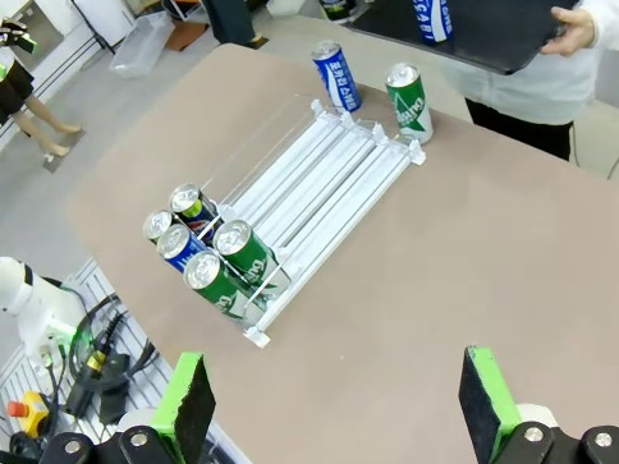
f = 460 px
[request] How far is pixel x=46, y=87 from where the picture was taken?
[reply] Looks like 3687 mm.
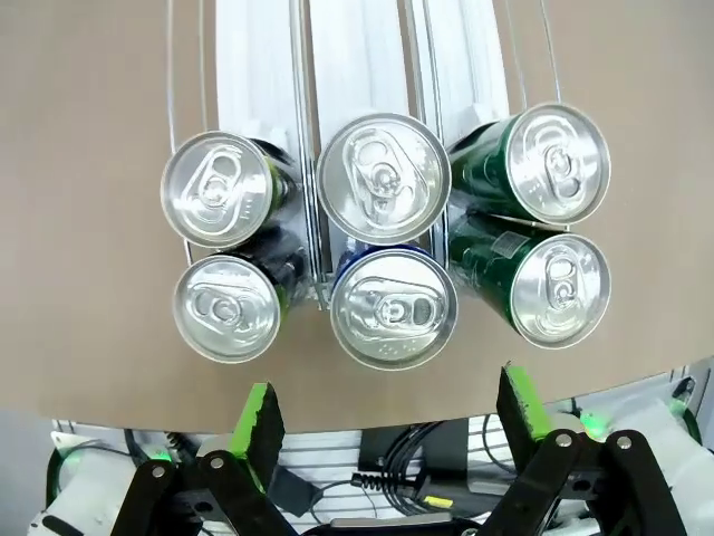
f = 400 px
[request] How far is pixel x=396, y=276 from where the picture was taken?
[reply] Looks like 155 mm.
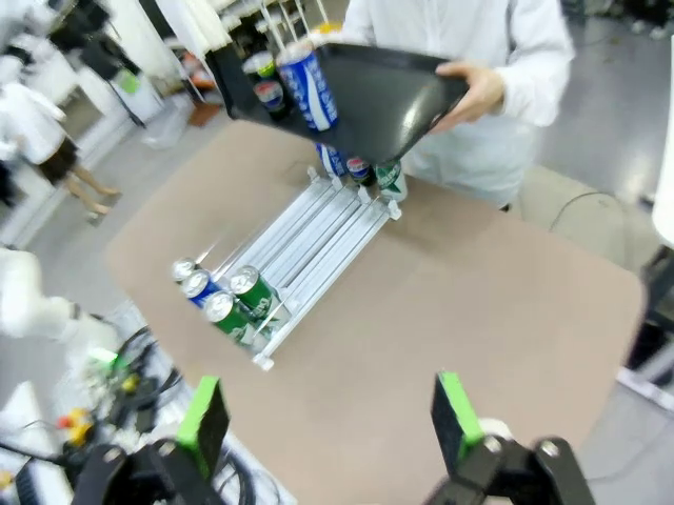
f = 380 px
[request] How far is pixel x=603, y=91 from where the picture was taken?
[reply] Looks like 1949 mm.
